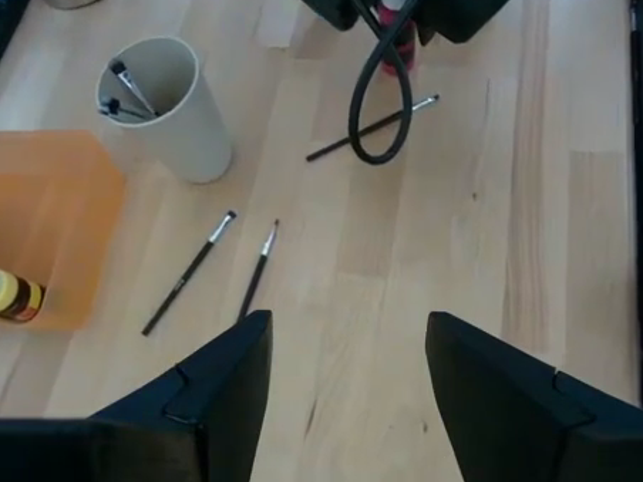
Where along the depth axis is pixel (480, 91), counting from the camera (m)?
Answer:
In camera coordinates, pixel (480, 91) has a depth of 0.448 metres.
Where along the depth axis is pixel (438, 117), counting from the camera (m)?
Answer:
In camera coordinates, pixel (438, 117) has a depth of 0.444 metres.
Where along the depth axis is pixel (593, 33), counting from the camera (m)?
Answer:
In camera coordinates, pixel (593, 33) has a depth of 0.453 metres.
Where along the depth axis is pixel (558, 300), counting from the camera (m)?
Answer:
In camera coordinates, pixel (558, 300) has a depth of 0.368 metres.
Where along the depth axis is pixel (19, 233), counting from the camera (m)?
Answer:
In camera coordinates, pixel (19, 233) has a depth of 0.472 metres.
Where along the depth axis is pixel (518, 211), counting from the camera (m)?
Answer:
In camera coordinates, pixel (518, 211) has a depth of 0.399 metres.
